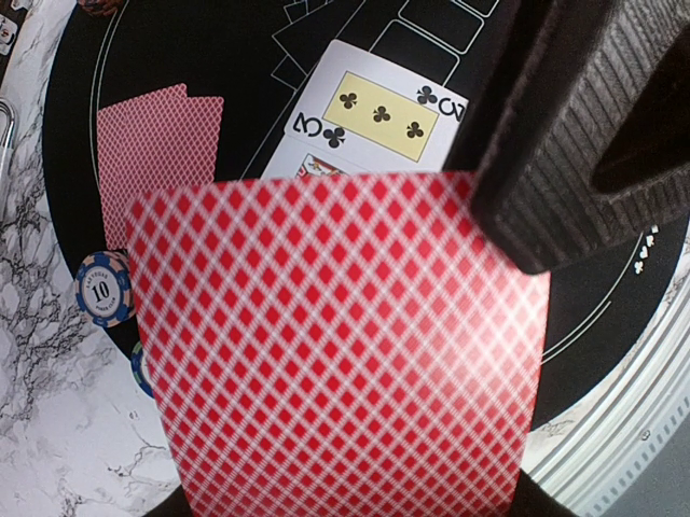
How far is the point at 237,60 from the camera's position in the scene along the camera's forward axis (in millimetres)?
175

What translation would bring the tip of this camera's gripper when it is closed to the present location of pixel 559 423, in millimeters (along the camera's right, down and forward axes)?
(145, 58, 119)

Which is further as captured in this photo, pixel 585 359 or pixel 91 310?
pixel 585 359

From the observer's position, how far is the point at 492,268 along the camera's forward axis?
5.0 centimetres

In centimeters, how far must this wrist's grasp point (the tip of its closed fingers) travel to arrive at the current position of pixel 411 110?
16.7

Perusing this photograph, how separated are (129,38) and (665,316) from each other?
0.428 metres

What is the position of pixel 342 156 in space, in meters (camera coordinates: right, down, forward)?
(-0.005, -0.057, 0.184)

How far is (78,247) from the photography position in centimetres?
18.2

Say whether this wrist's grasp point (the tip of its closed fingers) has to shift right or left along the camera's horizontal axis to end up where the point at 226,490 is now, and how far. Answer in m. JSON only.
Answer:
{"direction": "left", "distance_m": 0.023}

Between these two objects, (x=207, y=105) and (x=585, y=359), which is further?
(x=585, y=359)

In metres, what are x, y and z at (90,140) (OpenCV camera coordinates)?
(-0.161, -0.077, 0.175)

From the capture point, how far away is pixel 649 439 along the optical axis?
22.2 cm

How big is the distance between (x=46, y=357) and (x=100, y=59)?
0.206 meters

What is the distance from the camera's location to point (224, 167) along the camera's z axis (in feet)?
0.597

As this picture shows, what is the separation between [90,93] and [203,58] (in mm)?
81

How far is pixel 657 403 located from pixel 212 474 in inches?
13.31

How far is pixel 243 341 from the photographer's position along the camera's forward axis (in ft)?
0.163

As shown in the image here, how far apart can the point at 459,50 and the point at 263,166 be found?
0.432 feet

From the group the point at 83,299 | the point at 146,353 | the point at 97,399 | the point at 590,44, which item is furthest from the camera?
the point at 97,399

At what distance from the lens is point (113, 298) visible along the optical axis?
166mm

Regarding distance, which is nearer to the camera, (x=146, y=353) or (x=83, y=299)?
(x=146, y=353)

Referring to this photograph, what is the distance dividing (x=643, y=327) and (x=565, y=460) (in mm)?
116

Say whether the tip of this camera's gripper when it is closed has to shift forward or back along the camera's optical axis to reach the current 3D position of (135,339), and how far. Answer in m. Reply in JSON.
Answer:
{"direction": "forward", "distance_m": 0.096}

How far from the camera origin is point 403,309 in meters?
0.050

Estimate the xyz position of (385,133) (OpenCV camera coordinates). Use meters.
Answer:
(0.018, -0.070, 0.184)

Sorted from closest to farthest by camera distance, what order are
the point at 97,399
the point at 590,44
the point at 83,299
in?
the point at 590,44
the point at 83,299
the point at 97,399

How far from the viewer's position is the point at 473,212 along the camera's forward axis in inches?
1.81
